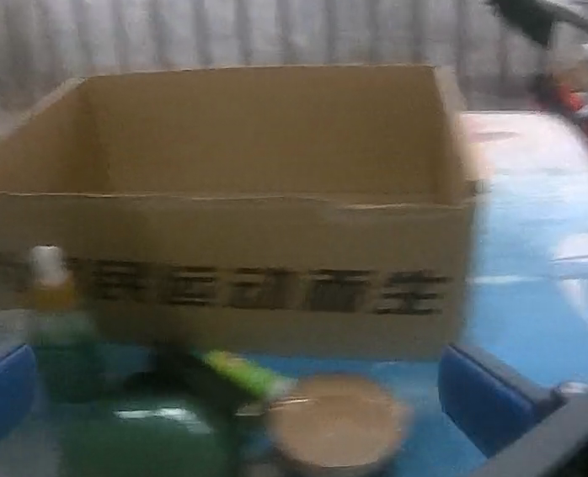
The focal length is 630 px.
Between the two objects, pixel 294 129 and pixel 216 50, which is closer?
pixel 294 129

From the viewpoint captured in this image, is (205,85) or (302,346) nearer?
(302,346)

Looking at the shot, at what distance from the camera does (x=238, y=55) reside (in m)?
2.214

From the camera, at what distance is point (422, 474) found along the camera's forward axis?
29.5 centimetres

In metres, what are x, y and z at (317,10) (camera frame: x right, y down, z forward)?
(0.090, -0.794, 2.095)

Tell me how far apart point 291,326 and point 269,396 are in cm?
4.0

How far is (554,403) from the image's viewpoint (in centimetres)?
8.9

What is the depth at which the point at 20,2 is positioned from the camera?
219.1 centimetres

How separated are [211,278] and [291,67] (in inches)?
9.23

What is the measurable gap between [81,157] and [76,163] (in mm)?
11

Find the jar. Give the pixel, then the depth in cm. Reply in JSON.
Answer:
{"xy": [340, 442], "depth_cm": 26.2}

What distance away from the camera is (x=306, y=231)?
0.300 m

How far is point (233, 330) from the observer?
0.349 m

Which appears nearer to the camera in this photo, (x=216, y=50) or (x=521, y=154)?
(x=521, y=154)

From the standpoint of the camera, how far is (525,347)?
368 millimetres

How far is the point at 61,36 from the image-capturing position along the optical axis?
2.243 metres

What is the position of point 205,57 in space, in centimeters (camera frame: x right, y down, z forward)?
(-32.2, -66.7, 223.1)

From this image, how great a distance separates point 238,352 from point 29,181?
0.223 metres

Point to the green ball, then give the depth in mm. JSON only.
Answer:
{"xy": [155, 455], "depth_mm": 254}
